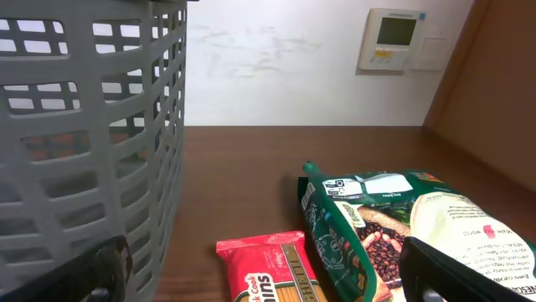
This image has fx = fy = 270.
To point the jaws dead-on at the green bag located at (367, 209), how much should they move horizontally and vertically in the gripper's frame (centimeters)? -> You'd move 11.2 centimeters right and 11.4 centimeters down.
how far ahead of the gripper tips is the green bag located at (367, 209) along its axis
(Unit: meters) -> Roughly 0.177 meters.
